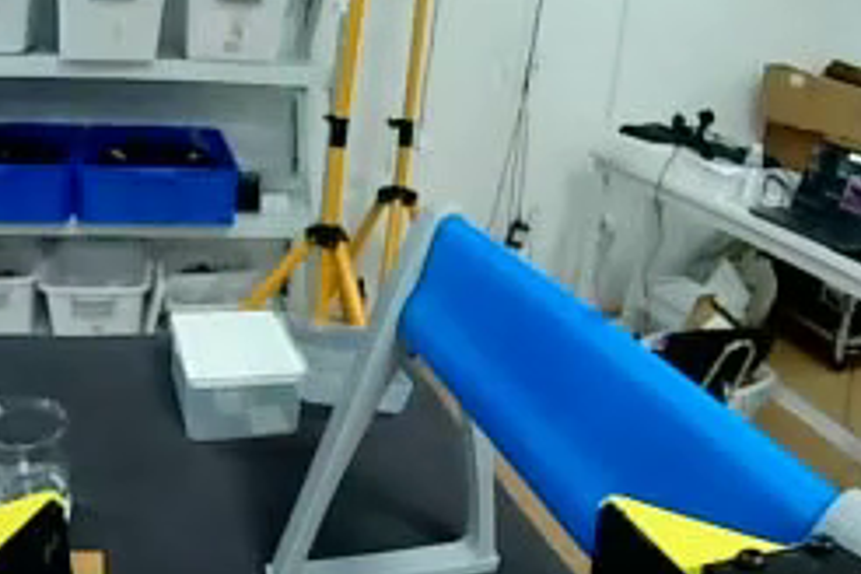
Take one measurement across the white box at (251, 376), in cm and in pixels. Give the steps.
Physical span ≈ 11.0 cm
Endpoints: (173, 376), (302, 376)
Span in pixels = 302 - 173 = 129 px
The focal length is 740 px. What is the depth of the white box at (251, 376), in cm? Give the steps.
Distance from the camera = focal length × physical span / span in pixels = 740 × 11.0 / 129 = 63.1 cm
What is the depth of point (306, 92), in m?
2.361
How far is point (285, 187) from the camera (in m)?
2.424
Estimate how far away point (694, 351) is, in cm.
144.5
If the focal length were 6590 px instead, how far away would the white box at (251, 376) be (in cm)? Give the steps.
Distance from the camera = focal length × physical span / span in pixels = 6590 × 11.0 / 129 = 561.9 cm
